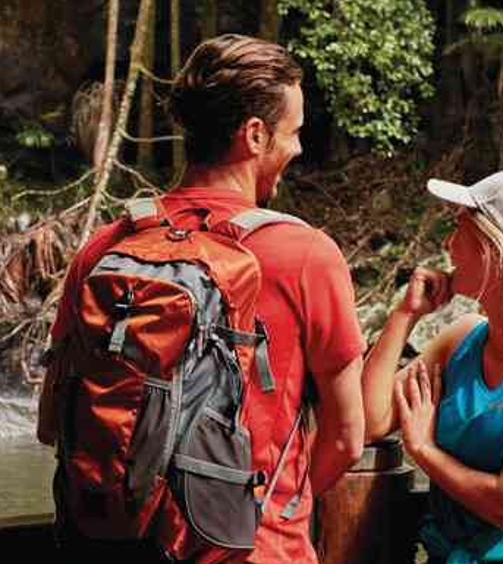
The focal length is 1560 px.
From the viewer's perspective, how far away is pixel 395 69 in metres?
16.2

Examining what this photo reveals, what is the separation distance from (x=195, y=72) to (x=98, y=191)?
1225 cm

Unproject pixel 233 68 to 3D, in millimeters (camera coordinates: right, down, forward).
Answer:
(-27, -327, 2380)

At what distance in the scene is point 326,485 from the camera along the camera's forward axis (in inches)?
98.2

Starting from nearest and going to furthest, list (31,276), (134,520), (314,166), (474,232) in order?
1. (134,520)
2. (474,232)
3. (31,276)
4. (314,166)

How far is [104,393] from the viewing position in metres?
2.19

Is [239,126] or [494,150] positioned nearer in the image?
[239,126]

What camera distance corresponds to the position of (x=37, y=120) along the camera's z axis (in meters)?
18.7

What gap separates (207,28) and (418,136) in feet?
9.14

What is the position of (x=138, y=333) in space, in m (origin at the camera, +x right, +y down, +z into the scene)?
(-0.16, 0.07, 2.18)

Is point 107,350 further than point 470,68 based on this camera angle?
No

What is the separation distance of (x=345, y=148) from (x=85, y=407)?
16460 mm

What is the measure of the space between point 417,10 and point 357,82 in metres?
1.11

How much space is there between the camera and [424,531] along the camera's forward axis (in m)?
2.66

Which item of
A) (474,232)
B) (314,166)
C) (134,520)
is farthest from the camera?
(314,166)

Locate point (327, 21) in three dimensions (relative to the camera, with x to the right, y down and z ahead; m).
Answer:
(0.78, -2.68, 16.08)

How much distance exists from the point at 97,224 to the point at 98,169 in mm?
567

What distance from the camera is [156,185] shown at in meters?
17.7

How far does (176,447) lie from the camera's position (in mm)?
2173

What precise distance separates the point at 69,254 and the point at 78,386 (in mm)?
13387

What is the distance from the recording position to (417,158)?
1819cm

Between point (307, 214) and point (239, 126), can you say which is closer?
point (239, 126)

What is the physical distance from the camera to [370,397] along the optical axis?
2.67 meters
